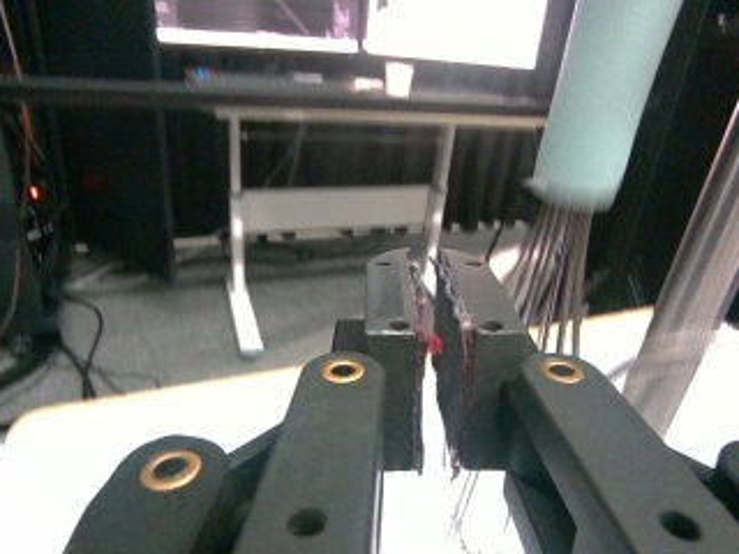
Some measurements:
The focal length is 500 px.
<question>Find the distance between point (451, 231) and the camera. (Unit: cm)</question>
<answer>245 centimeters</answer>
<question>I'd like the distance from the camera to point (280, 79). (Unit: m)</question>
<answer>1.43 meters</answer>
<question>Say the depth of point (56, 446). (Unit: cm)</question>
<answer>38 centimeters</answer>
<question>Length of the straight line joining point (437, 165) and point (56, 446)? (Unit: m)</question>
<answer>1.58 meters</answer>
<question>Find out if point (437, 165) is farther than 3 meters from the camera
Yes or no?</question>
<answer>no</answer>
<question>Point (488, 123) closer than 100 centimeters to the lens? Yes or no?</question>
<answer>no</answer>
